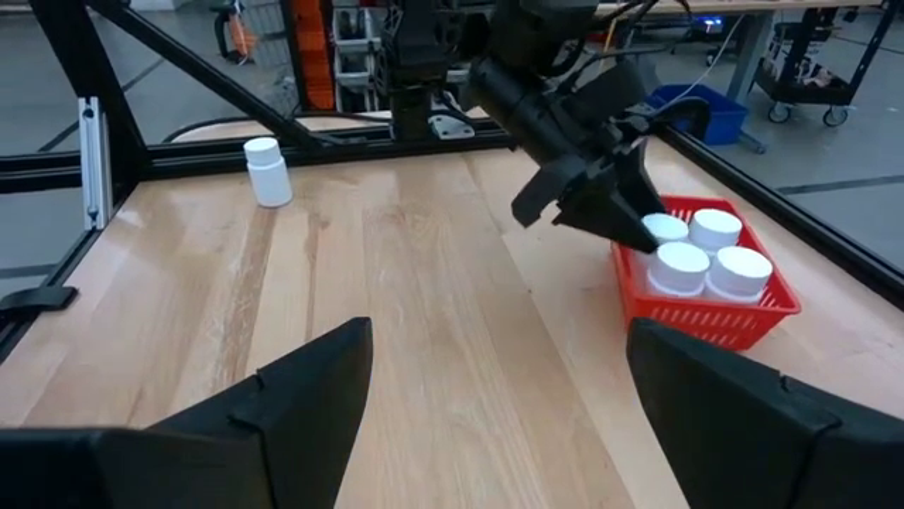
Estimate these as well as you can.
> Sorting the image centre and the bottle at (742, 269) by x ascending, which comes first, the centre or the object?
A) the object
B) the centre
B
> To nest the bottle at (742, 269) onto the small white cylinder at (269, 170), which horizontal direction must the bottle at (742, 269) move as the camera sees it: left or right?
A) right
B) left
B
> If you had to point to where the basket at (729, 325) isn't, would you point right or left of centre?
A) right
B) left
B
> If a flashlight at the cap at (714, 233) were aimed straight at the small white cylinder at (269, 170), which way across the photo would its beam point, right or left?
A) right
B) left
B
> After spinning the image half a turn, is the cap at (714, 233) on the left-hand side?
A) yes
B) no
A
